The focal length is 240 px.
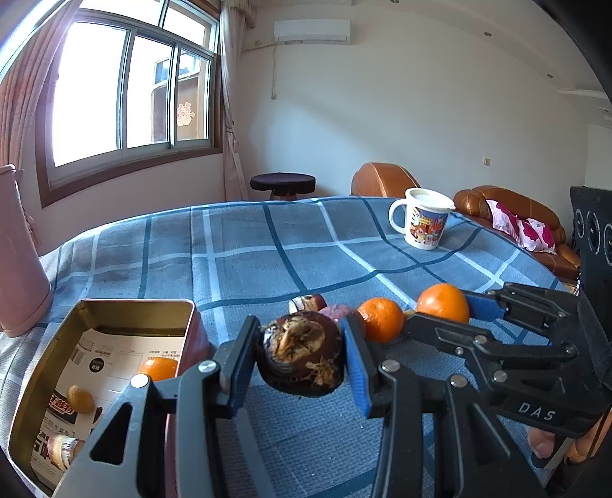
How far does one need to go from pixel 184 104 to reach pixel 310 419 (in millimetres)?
2264

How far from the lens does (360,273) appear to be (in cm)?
31.2

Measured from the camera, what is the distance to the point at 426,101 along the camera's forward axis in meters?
1.74

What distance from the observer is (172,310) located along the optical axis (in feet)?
0.60

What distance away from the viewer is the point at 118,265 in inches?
10.79

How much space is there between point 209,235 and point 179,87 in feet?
6.40

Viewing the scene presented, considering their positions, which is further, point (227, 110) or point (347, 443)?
point (227, 110)

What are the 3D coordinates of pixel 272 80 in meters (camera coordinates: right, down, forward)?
(-0.276, -1.902, 1.900)

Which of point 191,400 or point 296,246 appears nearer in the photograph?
point 191,400

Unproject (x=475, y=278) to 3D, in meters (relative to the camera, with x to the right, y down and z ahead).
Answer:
(0.293, 0.027, 0.307)

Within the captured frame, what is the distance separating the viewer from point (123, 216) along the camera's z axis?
1032 millimetres

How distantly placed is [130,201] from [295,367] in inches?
56.78

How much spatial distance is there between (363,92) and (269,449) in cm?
260.9

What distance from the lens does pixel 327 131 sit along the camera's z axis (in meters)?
2.12

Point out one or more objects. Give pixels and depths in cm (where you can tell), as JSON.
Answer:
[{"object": "mandarin", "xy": [159, 368], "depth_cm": 13.1}, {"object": "dark brown wrinkled fruit", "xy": [300, 354], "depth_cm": 9.2}, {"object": "small yellowish fruit", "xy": [80, 398]}, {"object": "metal tin", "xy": [115, 307], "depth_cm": 17.2}]

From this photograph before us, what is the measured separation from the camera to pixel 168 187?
1411mm

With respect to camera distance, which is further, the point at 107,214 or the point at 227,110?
the point at 227,110

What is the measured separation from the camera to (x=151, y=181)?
1.22 m
